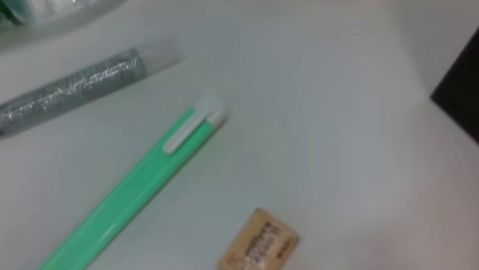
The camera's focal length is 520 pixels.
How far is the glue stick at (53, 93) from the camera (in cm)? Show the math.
Real span ≈ 1.7 cm
Opposite edges: (49, 82), (62, 114)
Apparent span = √((62 - 49)² + (114 - 82)²) = 35 px
Depth = focal length × real span / apparent span = 520 × 1.7 / 35 = 25.3 cm
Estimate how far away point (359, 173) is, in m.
0.238
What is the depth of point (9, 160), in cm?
25.9
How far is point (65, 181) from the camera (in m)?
0.252
